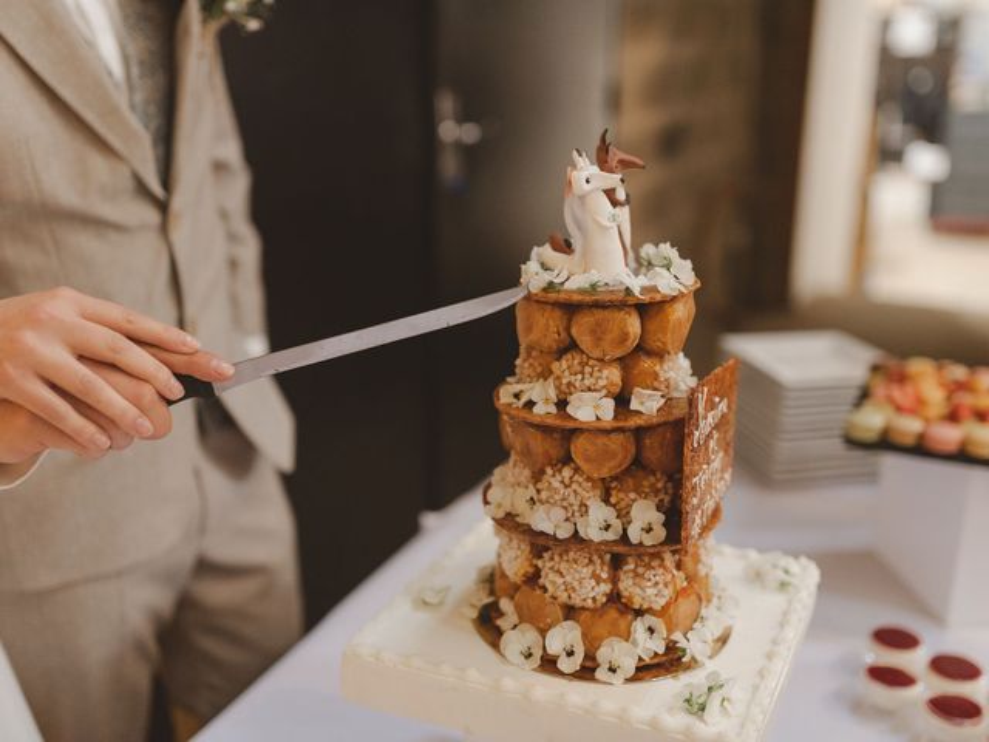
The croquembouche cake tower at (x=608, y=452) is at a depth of 94cm.
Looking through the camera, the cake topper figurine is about 95cm away.
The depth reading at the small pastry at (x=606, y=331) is 93cm.
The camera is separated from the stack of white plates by 149cm.
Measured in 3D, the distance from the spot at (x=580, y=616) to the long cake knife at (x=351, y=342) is 25cm.
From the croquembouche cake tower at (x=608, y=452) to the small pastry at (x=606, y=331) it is 8cm.
